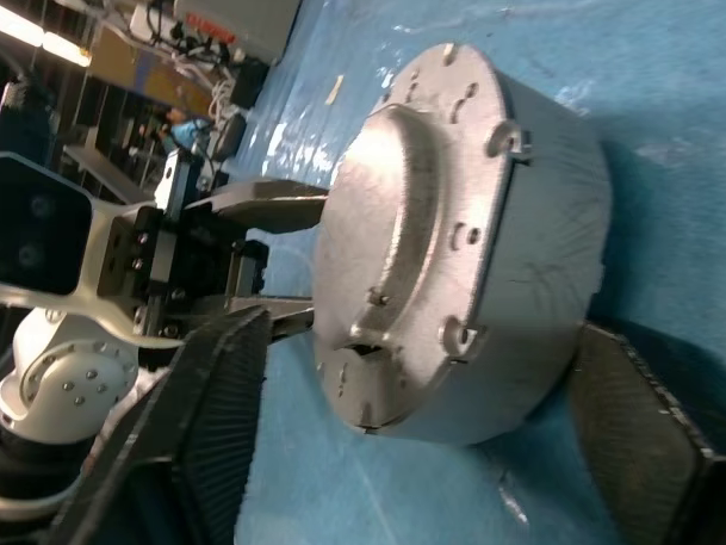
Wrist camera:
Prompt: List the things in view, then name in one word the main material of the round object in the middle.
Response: Metal

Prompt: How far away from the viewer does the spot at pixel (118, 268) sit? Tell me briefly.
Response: Roughly 18.4 cm from the viewpoint.

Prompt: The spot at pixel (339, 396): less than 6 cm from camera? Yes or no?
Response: no

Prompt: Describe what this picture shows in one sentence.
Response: A round silver metal housing sits on a blue surface between dark gripper fingers, while another robot arm's gripper reaches it from the left and cluttered equipment fills the background.

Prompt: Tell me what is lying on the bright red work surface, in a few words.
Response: The surface is blue; a metal housing's on it.

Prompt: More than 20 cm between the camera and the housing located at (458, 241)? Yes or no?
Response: no

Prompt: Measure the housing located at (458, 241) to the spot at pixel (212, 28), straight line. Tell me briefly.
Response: Approximately 77.9 cm.

